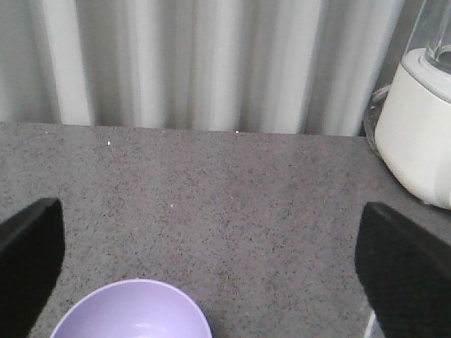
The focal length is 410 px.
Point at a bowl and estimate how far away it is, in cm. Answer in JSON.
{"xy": [129, 308], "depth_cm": 38.7}
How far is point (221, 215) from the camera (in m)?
0.55
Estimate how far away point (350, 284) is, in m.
0.47
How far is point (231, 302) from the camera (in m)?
0.44
